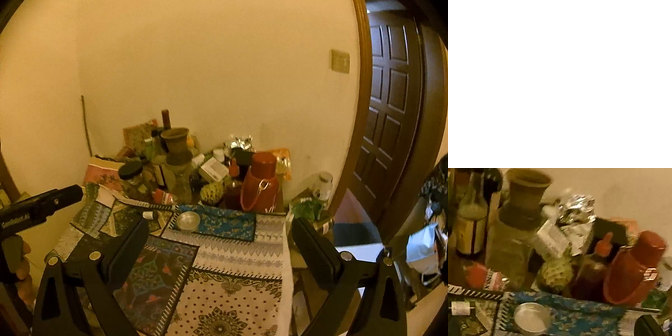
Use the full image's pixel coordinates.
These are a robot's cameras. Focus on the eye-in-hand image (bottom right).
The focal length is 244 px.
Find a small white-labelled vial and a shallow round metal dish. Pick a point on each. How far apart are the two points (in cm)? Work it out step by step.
Small white-labelled vial: at (461, 308), depth ≈ 42.2 cm
Shallow round metal dish: at (533, 318), depth ≈ 45.1 cm
Offset in the image plane ≈ 13.3 cm
Depth offset = 45.1 − 42.2 = 2.9 cm
Straight-line distance = √(offset in the image plane² + depth offset²) = √(13.3² + 2.9²) = 13.6 cm
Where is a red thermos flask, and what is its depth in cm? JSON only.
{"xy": [634, 270], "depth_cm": 44.4}
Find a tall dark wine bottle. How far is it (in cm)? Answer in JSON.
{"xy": [492, 175], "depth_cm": 50.0}
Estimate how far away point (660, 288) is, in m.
0.807
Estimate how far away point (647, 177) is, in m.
0.650
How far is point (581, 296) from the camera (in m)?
0.521
